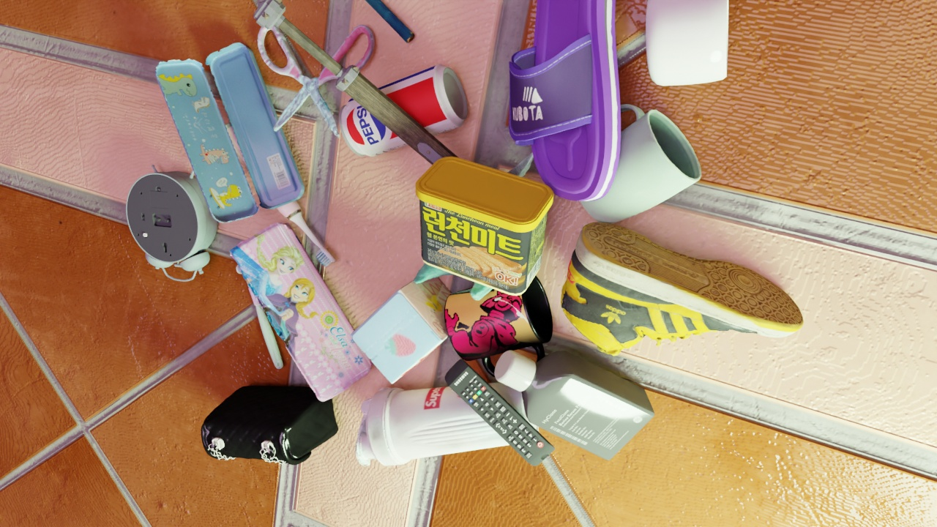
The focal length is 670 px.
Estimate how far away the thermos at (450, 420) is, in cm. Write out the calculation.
Edge pixels: (361, 421), (526, 414)
Real size across the line of sight ~ 20.2 cm
Size in pixels = sqrt((526 - 361)**2 + (421 - 414)**2) = 165 px
Depth = focal length * real size / size in pixels = 670 * 20.2 / 165 = 82.0 cm
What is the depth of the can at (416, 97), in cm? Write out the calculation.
Edge pixels: (340, 132), (464, 91)
Real size across the line of sight ~ 14.6 cm
Size in pixels = sqrt((464 - 340)**2 + (132 - 91)**2) = 131 px
Depth = focal length * real size / size in pixels = 670 * 14.6 / 131 = 74.7 cm
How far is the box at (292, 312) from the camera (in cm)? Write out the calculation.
Edge pixels: (255, 235), (349, 387)
Real size across the line of sight ~ 23.5 cm
Size in pixels = sqrt((349 - 255)**2 + (387 - 235)**2) = 179 px
Depth = focal length * real size / size in pixels = 670 * 23.5 / 179 = 88.0 cm
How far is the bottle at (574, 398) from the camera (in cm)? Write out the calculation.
Edge pixels: (498, 359), (640, 430)
Real size across the line of sight ~ 17.5 cm
Size in pixels = sqrt((640 - 498)**2 + (430 - 359)**2) = 159 px
Depth = focal length * real size / size in pixels = 670 * 17.5 / 159 = 73.7 cm
